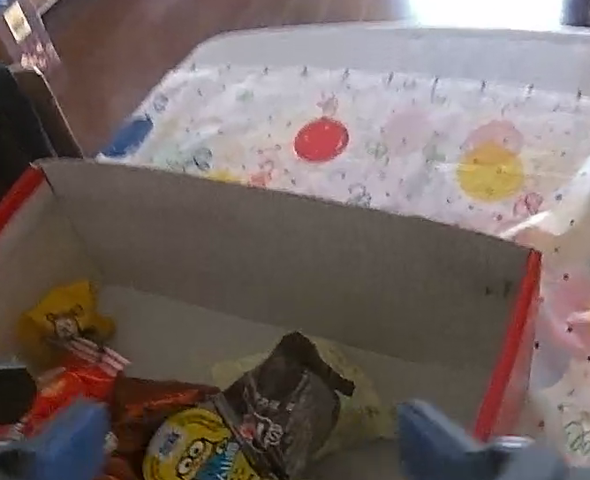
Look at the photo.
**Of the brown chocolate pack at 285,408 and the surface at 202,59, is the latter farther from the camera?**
yes

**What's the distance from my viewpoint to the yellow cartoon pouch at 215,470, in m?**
approximately 0.275 metres

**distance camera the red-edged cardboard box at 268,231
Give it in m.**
approximately 0.319 metres

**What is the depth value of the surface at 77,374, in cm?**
approximately 28.7 centimetres

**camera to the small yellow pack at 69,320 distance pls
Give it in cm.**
approximately 36.5 centimetres

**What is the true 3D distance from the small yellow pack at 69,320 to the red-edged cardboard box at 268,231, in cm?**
approximately 13.6 centimetres

